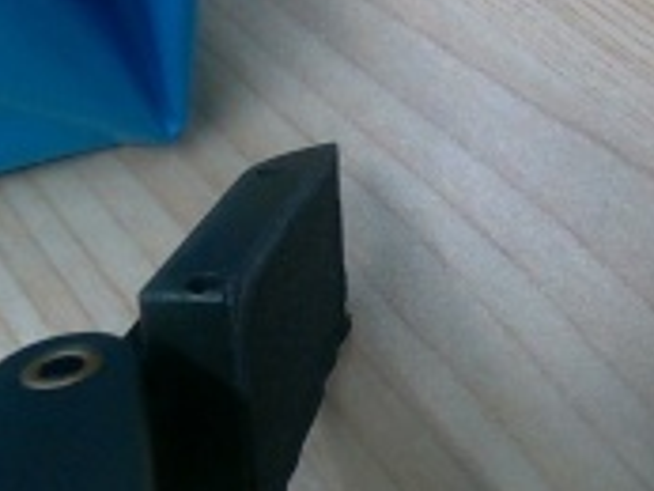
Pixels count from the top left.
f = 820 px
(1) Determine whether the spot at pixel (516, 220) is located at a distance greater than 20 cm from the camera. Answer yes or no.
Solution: No.
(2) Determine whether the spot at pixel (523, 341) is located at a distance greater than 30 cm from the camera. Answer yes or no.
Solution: No.
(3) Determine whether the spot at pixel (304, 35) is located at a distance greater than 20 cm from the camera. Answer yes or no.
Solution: No.
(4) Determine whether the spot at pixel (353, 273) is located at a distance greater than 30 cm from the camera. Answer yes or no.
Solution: No.
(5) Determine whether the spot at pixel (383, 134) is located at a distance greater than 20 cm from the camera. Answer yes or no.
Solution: No.
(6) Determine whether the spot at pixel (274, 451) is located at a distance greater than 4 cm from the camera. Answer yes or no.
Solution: Yes.
